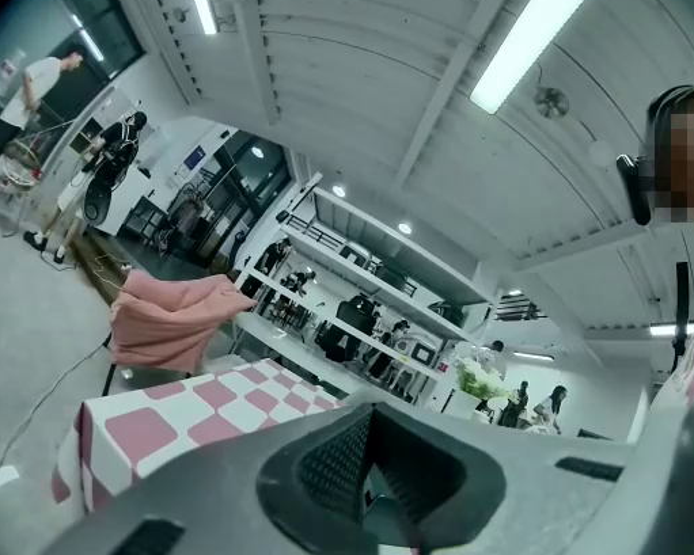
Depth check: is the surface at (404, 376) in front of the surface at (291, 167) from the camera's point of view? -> Yes.
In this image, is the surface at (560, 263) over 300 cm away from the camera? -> No.
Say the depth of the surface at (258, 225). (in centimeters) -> Approx. 708 cm.
